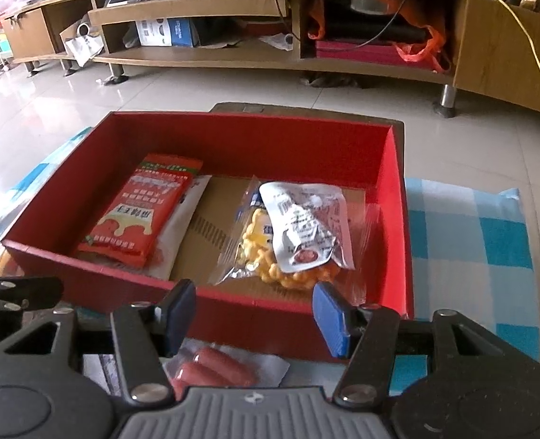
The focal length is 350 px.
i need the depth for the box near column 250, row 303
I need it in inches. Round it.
7 in
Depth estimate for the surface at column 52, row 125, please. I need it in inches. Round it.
40 in
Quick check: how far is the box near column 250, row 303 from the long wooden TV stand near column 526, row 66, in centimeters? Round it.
80 cm
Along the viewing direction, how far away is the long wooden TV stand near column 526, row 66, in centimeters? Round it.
58 cm
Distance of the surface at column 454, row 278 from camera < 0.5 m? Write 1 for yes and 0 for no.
1
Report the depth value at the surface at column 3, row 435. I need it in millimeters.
35 mm
